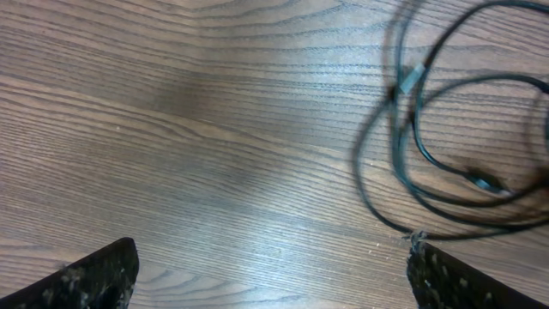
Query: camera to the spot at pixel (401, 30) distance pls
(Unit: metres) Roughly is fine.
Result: Close to 0.23 metres.
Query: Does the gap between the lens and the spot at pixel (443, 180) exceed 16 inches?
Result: No
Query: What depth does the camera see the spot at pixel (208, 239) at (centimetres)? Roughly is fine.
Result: It's roughly 28 centimetres from the lens.
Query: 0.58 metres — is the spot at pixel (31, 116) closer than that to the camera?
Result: Yes
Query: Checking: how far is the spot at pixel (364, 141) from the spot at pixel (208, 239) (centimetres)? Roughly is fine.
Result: It comes to 18 centimetres.
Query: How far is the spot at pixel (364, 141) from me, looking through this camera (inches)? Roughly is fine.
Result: About 10 inches.
